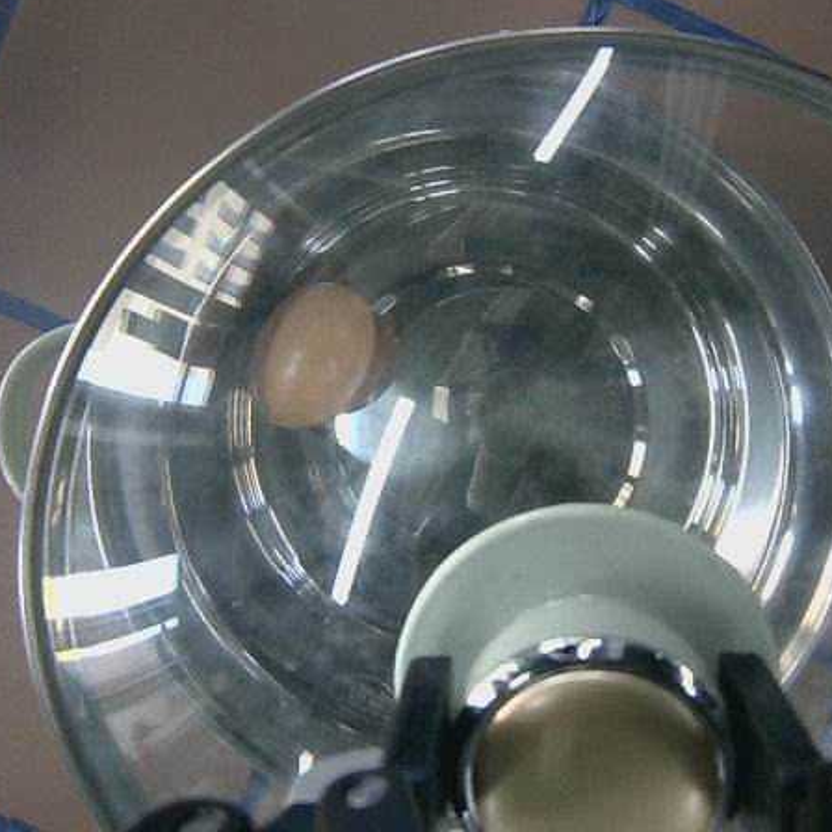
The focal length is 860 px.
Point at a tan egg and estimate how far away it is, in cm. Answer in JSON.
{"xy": [314, 353], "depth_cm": 25.3}
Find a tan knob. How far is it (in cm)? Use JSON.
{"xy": [595, 749], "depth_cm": 12.8}
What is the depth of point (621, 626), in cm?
14.1
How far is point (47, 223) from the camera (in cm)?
38.9
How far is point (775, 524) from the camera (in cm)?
28.8
